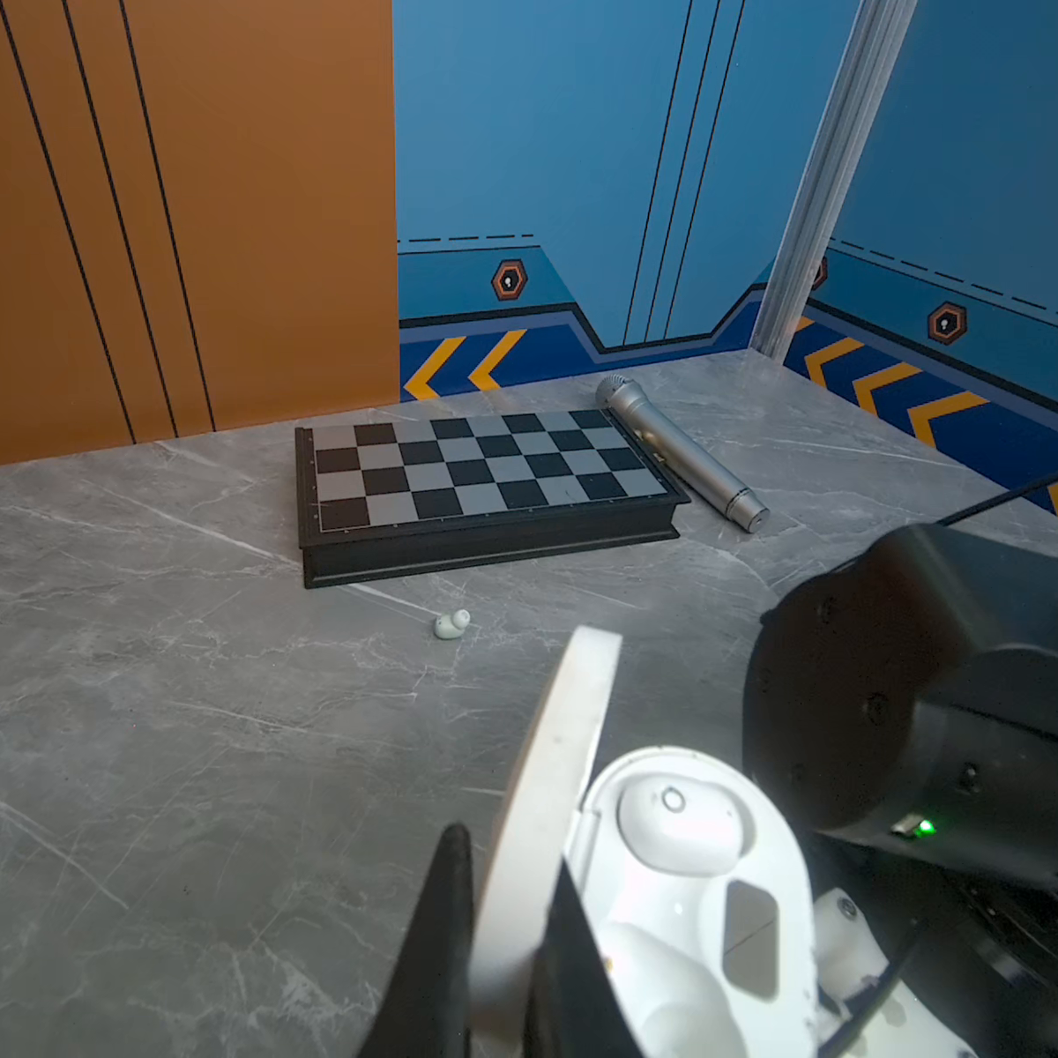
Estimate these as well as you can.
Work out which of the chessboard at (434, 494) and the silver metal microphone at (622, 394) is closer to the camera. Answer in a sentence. Checking the chessboard at (434, 494) against the silver metal microphone at (622, 394), the one with less depth is the chessboard.
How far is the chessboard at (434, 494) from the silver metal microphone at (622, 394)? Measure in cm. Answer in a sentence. The chessboard at (434, 494) and the silver metal microphone at (622, 394) are 27.0 cm apart.
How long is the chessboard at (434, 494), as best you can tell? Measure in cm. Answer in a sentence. The physical length of the chessboard at (434, 494) comes to roughly 31.6 cm.
